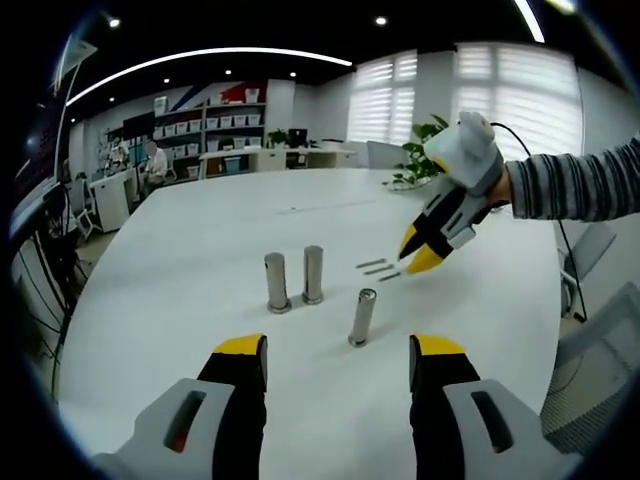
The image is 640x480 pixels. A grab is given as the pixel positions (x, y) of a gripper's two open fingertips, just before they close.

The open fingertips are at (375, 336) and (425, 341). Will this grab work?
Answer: No

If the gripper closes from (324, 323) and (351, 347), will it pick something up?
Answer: No

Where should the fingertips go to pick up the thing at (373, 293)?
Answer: [[336, 316], [387, 321]]

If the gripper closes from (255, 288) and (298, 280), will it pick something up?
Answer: Yes

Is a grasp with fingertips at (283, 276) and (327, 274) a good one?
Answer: No

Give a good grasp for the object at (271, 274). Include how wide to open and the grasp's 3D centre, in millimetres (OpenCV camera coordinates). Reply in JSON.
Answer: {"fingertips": [[257, 283], [295, 281]], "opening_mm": 40, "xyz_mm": [-58, 38, 208]}

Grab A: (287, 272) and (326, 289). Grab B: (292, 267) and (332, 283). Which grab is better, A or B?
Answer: B

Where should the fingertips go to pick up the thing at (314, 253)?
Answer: [[294, 274], [332, 275]]

